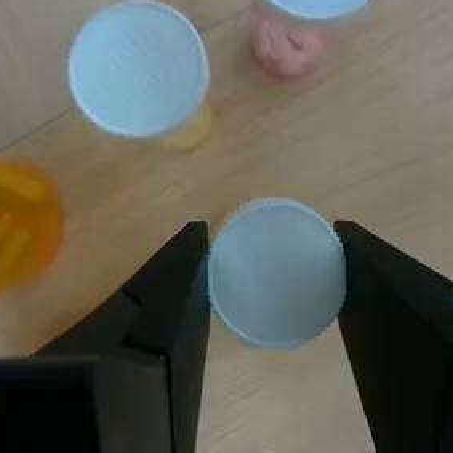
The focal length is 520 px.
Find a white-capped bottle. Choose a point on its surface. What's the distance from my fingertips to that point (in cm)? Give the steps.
Where the fingertips would meet: pixel (282, 249), depth ≈ 10.9 cm
White-capped bottle: pixel (277, 274), depth ≈ 9.5 cm
Forward = object depth − fingertip depth = 9.5 − 10.9 = -1.4 cm
Right of the fingertips ≈ -0.2 cm
Down from the fingertips ≈ 0.2 cm
Straight-line distance = √(forward² + right² + down²) = √((-1.4)² + (-0.2)² + 0.2²) = 1.4 cm
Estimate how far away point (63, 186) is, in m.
0.155
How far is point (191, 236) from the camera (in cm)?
9.7
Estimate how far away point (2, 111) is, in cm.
20.2
